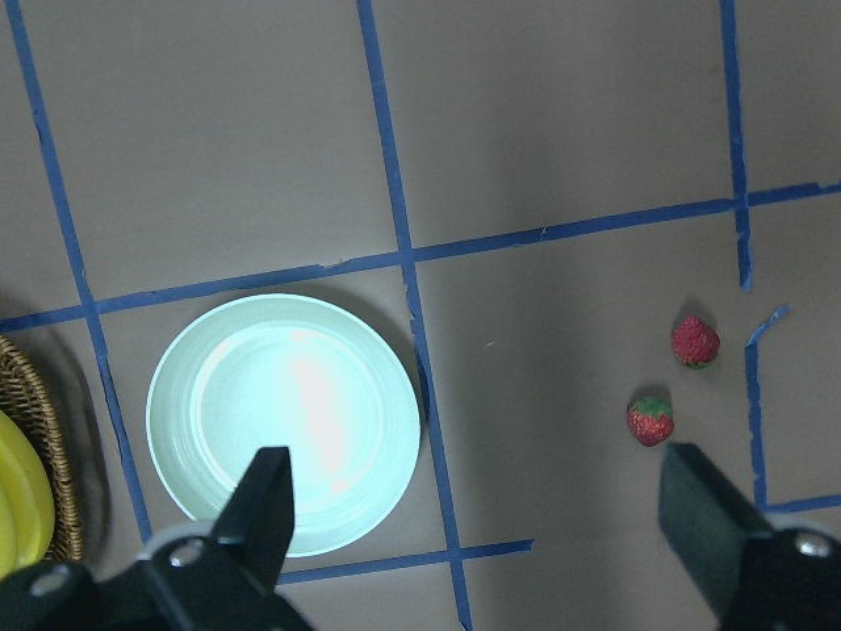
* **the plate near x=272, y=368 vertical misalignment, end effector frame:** down by 0.063 metres
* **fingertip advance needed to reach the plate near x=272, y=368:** 0.285 metres
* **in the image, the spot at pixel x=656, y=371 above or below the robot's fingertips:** above
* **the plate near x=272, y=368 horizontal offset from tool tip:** left by 0.135 metres
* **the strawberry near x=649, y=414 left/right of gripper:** right
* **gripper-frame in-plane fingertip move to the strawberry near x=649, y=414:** right by 0.137 metres / down by 0.089 metres
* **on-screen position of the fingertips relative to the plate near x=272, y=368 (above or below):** below
